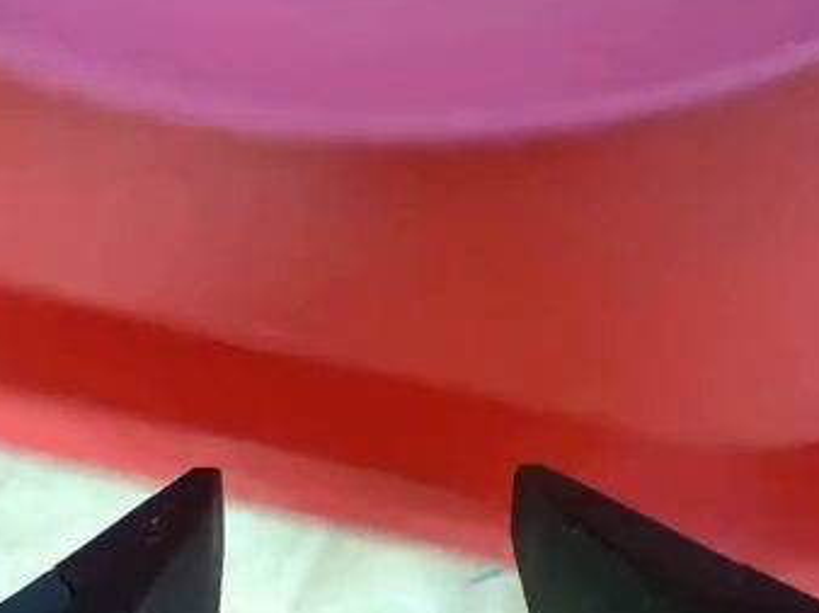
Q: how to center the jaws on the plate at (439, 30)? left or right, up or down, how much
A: Move the gripper 0.4 inches right and 2.5 inches up.
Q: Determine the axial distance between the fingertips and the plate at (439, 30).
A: Approximately 0.7 inches.
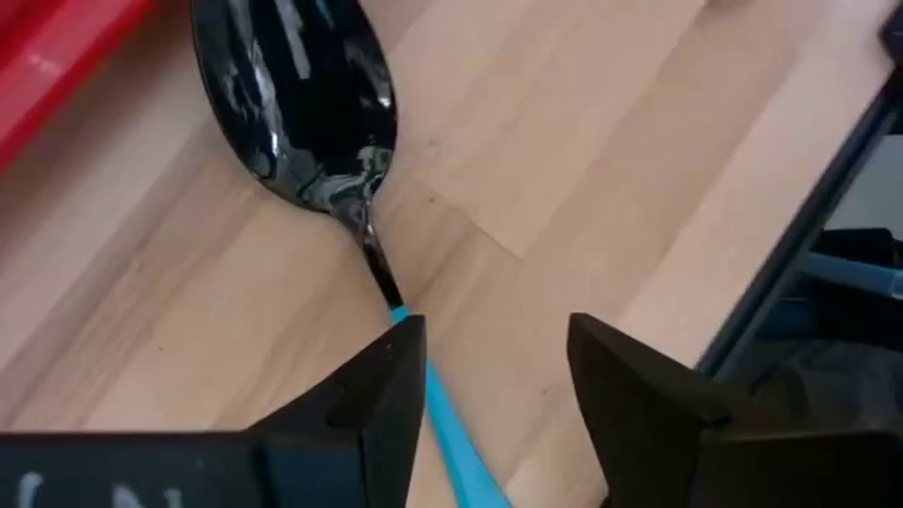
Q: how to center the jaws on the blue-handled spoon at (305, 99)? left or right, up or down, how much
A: Move the gripper 1.7 inches left and 2.1 inches up.
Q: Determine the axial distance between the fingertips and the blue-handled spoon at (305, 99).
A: Approximately 0.3 inches.
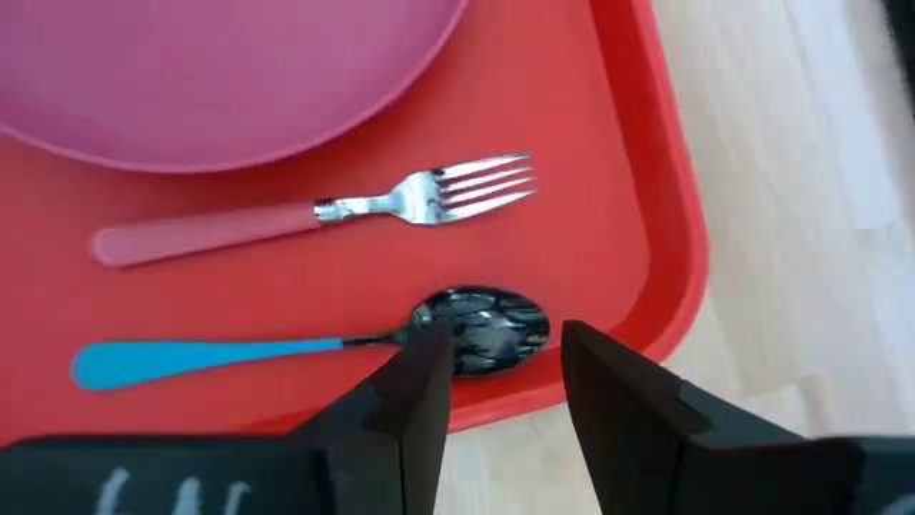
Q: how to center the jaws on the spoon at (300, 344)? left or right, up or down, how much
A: Move the gripper 3.3 inches left and 2.2 inches down.
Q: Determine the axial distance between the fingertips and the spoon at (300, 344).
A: Approximately 3.4 inches.
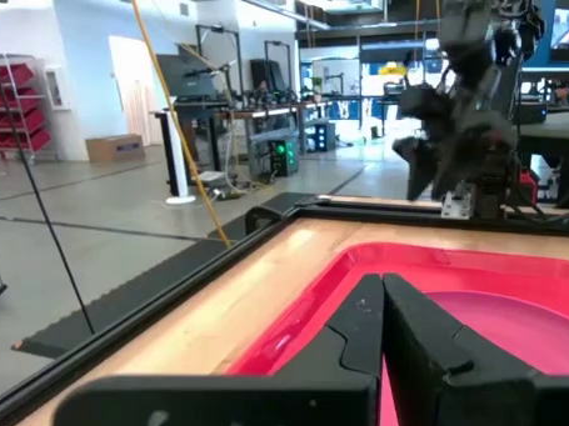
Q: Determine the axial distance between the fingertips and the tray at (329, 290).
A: Approximately 14.0 inches.
